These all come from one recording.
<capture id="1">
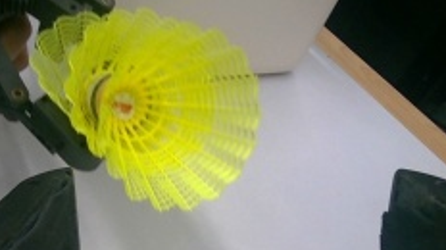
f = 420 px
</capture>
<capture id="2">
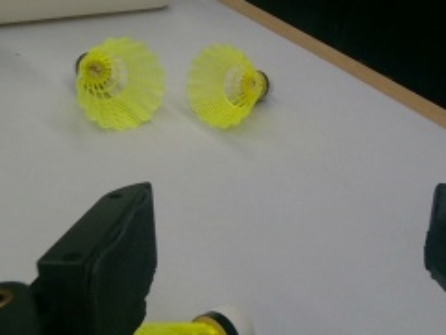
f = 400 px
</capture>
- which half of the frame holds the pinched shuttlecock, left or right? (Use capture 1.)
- left
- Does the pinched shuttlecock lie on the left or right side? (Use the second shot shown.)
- left
